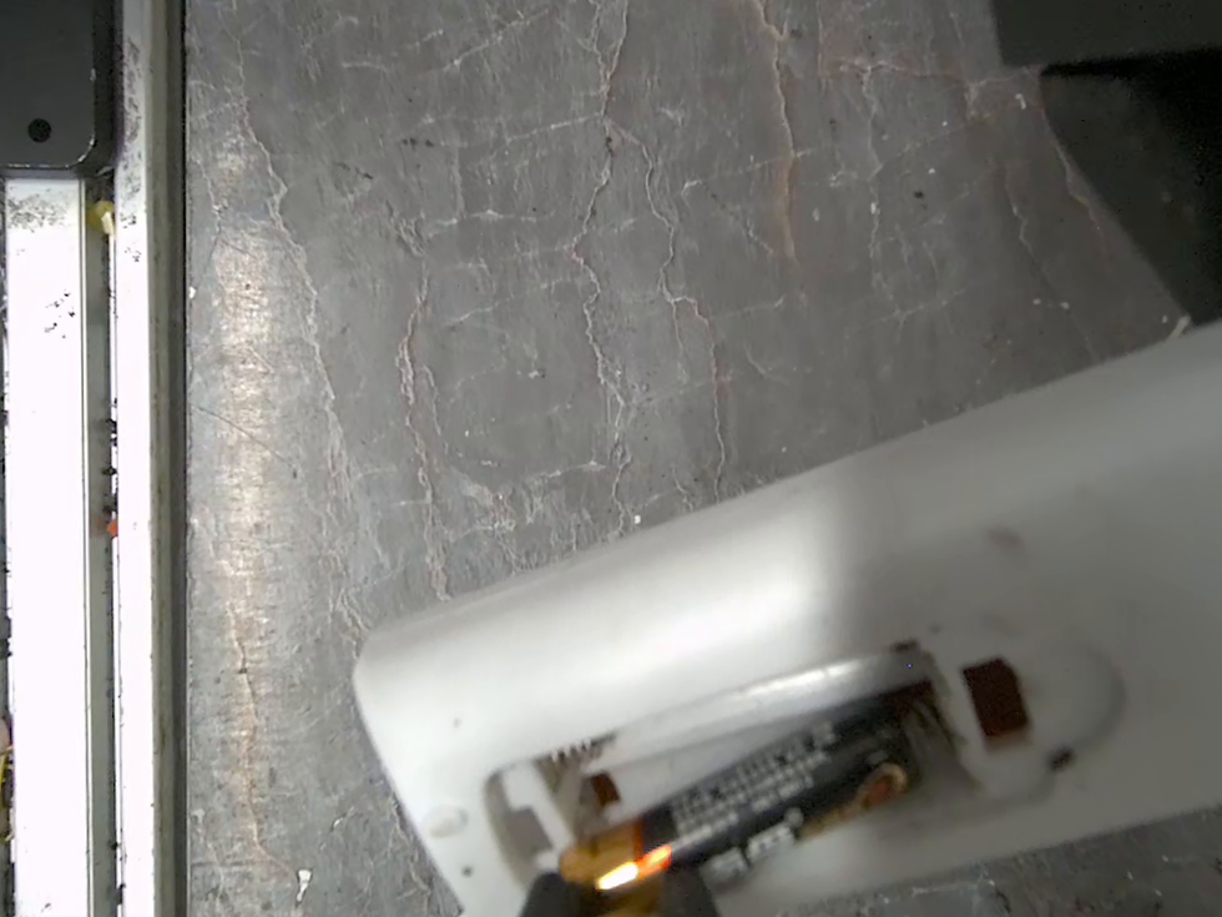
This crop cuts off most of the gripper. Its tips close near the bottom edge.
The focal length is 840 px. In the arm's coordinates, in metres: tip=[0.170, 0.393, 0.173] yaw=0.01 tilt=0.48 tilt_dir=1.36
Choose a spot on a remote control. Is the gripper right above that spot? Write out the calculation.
Remote control: pixel (969, 537)
Spot straight below the gripper: (552, 608)
Offset right in the picture ≈ 0.033 m
Offset up in the picture ≈ 0.041 m
Picture right, in the arm's axes = (cos(yaw), sin(yaw)) = (cos(0.01), sin(0.01)) = (1.000, 0.010)
Picture up, in the arm's axes = (-sin(yaw), cos(yaw)) = (-0.010, 1.000)
Move = offset right × picture right + offset up × picture up = 0.033 × (1.000, 0.010) + 0.041 × (-0.010, 1.000) = (0.033, 0.041) m
New position = tip + move = (0.170, 0.393) + (0.033, 0.041) = (0.203, 0.434) m
Distance to move = √(0.033² + 0.041²) = 0.053 m
Lined up (within 0.02 m)? 0.053 ≥ 0.02, so no
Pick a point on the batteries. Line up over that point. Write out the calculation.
Batteries: pixel (772, 795)
Spot straight below the gripper: (552, 608)
Offset right in the picture ≈ 0.017 m
Offset up in the picture ≈ 0.013 m (measured parallel to the ground, though from here the point appears below the landing spot)
Picture right, in the arm's axes = (cos(yaw), sin(yaw)) = (cos(0.01), sin(0.01)) = (1.000, 0.010)
Picture up, in the arm's axes = (-sin(yaw), cos(yaw)) = (-0.010, 1.000)
Move = offset right × picture right + offset up × picture up = 0.017 × (1.000, 0.010) + 0.013 × (-0.010, 1.000) = (0.017, 0.013) m
New position = tip + move = (0.170, 0.393) + (0.017, 0.013) = (0.187, 0.406) m
Distance to move = √(0.017² + 0.013²) = 0.021 m
Lined up before moving (within 0.02 m)? 0.021 ≥ 0.02, so no
